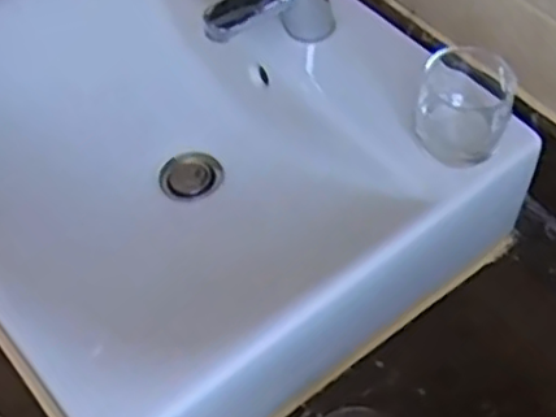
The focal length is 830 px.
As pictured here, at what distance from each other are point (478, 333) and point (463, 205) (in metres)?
0.134

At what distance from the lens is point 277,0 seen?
0.720 meters

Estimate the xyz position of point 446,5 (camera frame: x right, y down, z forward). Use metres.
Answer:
(0.161, -0.194, 0.788)

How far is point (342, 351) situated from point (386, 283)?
75mm

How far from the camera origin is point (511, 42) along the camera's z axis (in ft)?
2.404

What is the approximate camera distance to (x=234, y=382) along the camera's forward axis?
0.578m

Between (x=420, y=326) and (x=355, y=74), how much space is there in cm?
24.5

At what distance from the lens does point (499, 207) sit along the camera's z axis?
2.335 feet

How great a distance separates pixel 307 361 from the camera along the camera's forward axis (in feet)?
2.147

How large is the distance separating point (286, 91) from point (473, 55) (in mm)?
219

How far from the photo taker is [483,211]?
2.264ft

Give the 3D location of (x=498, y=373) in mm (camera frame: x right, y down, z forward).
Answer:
(188, 141, 705)

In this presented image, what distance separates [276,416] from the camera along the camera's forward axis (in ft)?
2.227

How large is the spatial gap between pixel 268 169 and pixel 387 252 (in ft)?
0.693

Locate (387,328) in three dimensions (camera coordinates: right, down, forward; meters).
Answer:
(0.096, 0.105, 0.726)

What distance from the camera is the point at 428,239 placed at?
655mm

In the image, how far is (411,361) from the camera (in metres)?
0.709

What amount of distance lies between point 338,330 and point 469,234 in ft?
0.483
